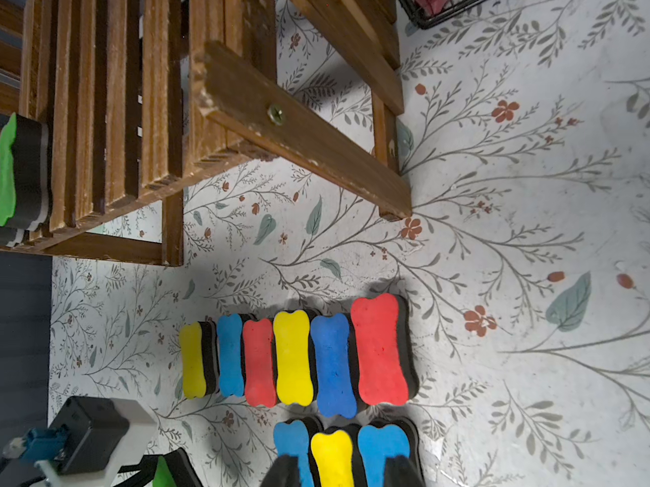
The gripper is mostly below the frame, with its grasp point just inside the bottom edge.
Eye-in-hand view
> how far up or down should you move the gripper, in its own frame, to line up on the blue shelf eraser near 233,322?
down by 8.9 centimeters
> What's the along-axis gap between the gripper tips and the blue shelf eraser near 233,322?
roughly 20.7 centimeters
